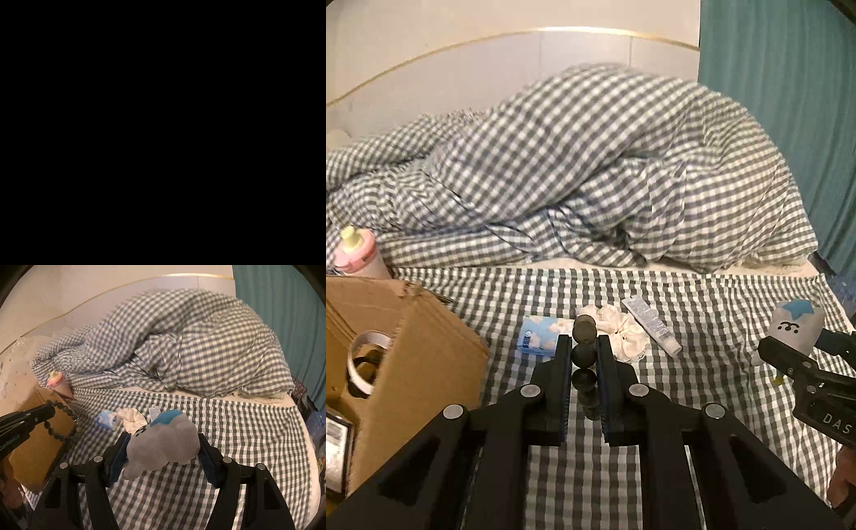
At what distance from the camera does the grey plush toy at (163, 442) appear? Give it in centimeters.
Approximately 8.9 cm
Depth to the surface at (155, 491), please. Give it in centimeters.
Approximately 20.0 cm
The surface at (71, 353) is how far from the camera? Give it in centimeters.
Approximately 46.0 cm
Need the farther of the surface at (105, 393) and the surface at (114, 309) from the camera.
The surface at (105, 393)
